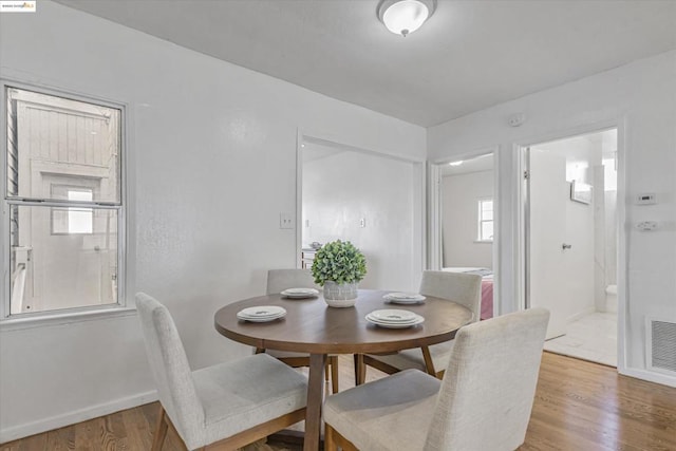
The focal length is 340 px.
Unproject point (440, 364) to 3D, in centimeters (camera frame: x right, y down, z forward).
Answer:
(54, 73, 178)

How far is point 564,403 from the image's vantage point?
2.16 metres

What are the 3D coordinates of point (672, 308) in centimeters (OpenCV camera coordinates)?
(236, 59, 241)

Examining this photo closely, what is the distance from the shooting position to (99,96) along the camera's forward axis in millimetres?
2068

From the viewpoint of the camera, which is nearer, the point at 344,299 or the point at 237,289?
the point at 344,299

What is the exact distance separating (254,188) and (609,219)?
4974 millimetres

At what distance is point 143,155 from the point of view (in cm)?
220

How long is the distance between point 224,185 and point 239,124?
50 centimetres

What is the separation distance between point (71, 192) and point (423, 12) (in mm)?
2300

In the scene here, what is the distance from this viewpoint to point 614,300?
459cm

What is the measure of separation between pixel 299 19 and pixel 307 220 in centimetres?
422

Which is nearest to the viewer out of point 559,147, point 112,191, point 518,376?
point 518,376

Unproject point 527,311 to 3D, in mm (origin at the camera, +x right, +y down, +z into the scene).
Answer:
(557, 251, 1000)

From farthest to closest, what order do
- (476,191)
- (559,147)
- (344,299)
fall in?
(476,191) > (559,147) > (344,299)

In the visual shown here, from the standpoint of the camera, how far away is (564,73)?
2.76 meters

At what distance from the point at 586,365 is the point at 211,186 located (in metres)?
3.31

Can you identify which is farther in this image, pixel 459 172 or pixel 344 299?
pixel 459 172

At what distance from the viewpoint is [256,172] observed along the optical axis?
2713mm

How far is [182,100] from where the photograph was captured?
237 cm

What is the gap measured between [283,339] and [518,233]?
9.40ft

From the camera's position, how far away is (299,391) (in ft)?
4.51

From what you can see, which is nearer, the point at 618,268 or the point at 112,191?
the point at 112,191

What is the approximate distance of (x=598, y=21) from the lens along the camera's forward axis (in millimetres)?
2072
